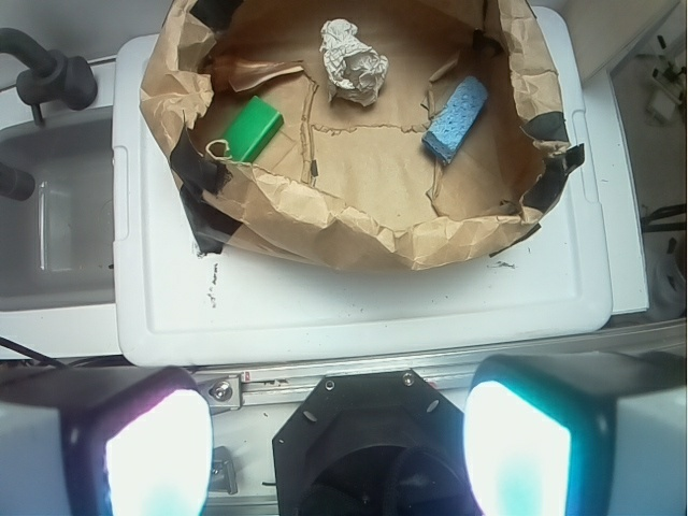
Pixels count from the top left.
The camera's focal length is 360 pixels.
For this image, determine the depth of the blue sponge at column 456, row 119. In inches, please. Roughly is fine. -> 11 in
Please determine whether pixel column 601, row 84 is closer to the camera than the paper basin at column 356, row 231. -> No
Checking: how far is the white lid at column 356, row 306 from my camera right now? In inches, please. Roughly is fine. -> 11 in
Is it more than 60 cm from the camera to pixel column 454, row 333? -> No
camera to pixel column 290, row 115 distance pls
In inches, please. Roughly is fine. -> 12 in
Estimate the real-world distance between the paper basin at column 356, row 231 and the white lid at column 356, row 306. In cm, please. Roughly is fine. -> 11 cm
